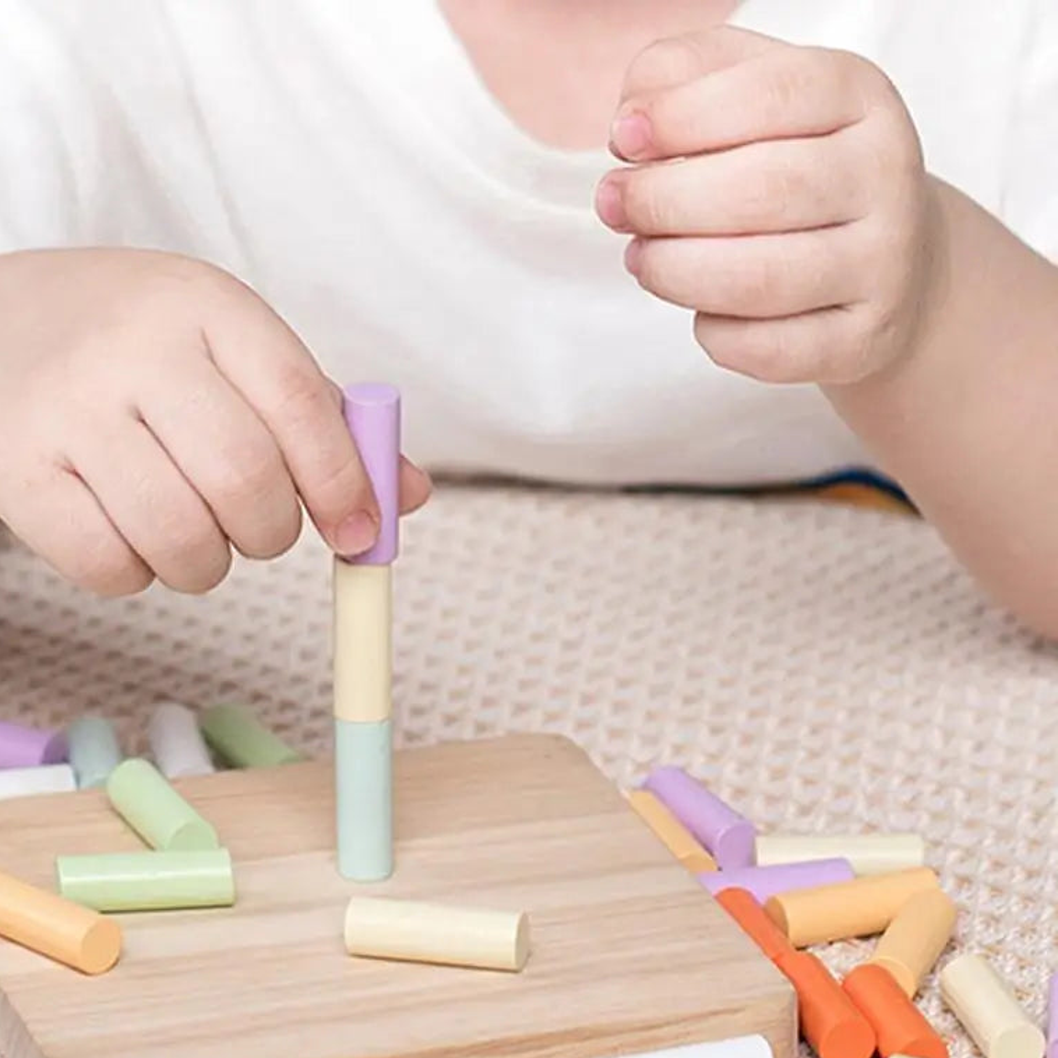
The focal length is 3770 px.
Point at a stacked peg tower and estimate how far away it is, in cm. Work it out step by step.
Position in the image: (366, 655)
Edge pixels: (362, 881), (374, 383)
Size in the image = √((374 − 362)² + (881 − 383)²) = 498 px
Actual size ≈ 9.1 cm
Distance = focal length × actual size ÷ size in the image = 3770 × 9.1 ÷ 498 = 68.9 cm
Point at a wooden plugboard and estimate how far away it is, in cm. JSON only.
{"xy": [331, 1001], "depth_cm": 65.0}
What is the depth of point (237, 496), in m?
0.678
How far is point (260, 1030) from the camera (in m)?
0.641
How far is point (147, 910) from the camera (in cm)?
67.9
